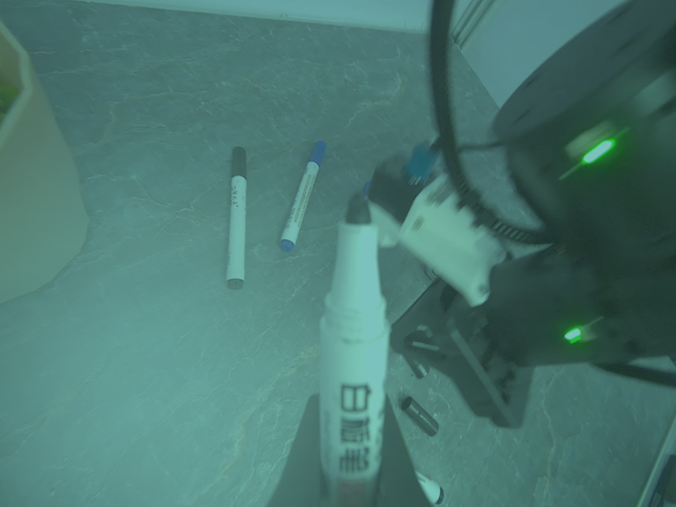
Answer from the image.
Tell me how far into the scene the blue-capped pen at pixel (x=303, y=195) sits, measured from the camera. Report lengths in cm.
29.2 cm
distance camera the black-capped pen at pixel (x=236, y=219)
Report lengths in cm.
25.8 cm
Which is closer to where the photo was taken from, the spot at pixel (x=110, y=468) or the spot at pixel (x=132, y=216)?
the spot at pixel (x=110, y=468)
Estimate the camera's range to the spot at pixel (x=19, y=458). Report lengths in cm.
17.0 cm
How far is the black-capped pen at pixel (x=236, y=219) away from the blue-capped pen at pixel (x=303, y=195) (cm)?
7.1 cm
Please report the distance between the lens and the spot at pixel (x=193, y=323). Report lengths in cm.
22.7 cm
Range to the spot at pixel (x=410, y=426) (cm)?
25.8 cm
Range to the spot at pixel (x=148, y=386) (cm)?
20.3 cm
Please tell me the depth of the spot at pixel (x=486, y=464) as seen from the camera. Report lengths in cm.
27.1 cm
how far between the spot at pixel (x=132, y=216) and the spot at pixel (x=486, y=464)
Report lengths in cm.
38.1 cm
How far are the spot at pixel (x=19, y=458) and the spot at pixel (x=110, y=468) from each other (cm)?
4.7 cm
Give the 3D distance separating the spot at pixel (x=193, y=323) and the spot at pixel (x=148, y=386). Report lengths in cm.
4.7 cm
